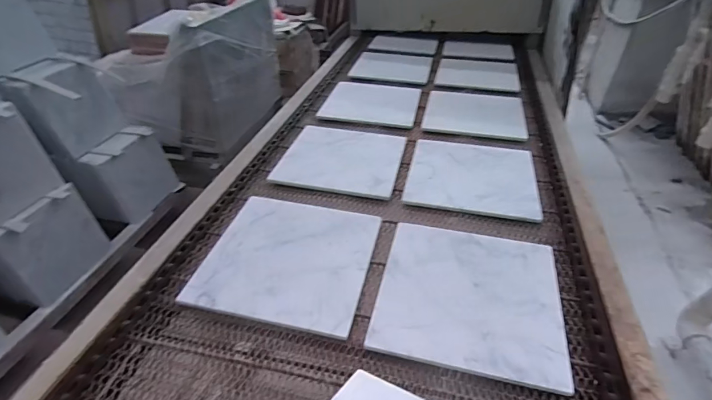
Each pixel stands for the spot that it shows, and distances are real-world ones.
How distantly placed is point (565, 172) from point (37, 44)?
73.08 inches

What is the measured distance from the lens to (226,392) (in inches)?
22.89

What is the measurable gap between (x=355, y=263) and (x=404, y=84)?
0.910 m

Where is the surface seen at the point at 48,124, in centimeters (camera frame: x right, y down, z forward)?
(-112.0, -27.5, 148.5)

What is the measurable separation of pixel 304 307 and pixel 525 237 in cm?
47.2

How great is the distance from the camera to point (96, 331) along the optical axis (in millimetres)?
653

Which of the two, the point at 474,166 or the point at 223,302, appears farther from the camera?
the point at 474,166

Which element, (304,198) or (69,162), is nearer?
(304,198)

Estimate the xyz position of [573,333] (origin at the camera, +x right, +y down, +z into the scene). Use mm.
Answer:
(349, 215, 657)

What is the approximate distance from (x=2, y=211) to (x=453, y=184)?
4.388ft

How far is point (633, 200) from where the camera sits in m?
2.104

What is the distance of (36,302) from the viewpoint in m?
1.322

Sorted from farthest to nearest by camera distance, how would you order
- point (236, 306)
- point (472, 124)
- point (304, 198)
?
point (472, 124)
point (304, 198)
point (236, 306)

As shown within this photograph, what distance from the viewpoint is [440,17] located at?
1821 mm

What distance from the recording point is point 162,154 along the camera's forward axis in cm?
182.5

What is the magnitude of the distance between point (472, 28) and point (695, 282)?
4.582 ft

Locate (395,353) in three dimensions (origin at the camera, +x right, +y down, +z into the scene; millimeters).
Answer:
(61, 236, 626)

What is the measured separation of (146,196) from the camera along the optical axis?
68.22 inches

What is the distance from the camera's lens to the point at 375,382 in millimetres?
573

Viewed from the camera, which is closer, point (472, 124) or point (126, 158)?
point (472, 124)

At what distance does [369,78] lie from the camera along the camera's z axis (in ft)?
4.987

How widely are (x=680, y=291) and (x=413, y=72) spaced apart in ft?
4.503

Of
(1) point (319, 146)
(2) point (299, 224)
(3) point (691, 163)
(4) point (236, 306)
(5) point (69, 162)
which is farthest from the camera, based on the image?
(3) point (691, 163)
